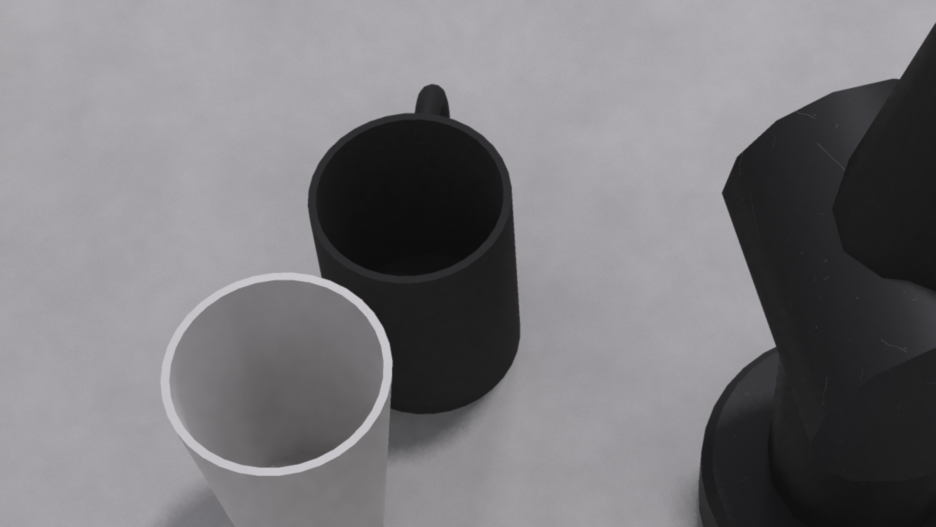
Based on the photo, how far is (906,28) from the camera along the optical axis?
96.7cm

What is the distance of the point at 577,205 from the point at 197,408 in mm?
208

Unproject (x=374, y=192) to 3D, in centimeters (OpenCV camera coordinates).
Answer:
(-3.6, -2.7, 86.6)

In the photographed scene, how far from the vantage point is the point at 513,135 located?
947 mm

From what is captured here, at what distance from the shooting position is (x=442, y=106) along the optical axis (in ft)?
2.863

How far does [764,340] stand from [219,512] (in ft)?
0.741

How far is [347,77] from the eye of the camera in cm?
96.9

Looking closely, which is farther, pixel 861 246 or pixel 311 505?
pixel 311 505

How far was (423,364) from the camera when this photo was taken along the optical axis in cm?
84.5

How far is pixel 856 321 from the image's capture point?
0.666 metres

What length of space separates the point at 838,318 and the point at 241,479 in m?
0.211

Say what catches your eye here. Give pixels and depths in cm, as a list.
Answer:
- cup [284,401]: 84.0 cm

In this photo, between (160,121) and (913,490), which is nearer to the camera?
(913,490)

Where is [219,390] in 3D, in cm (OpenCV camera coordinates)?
(-9.0, 4.6, 81.1)

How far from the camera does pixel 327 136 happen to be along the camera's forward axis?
95.2 centimetres

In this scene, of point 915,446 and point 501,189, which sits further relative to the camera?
point 501,189

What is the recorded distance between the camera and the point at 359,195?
0.861 metres

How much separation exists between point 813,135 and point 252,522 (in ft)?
0.809
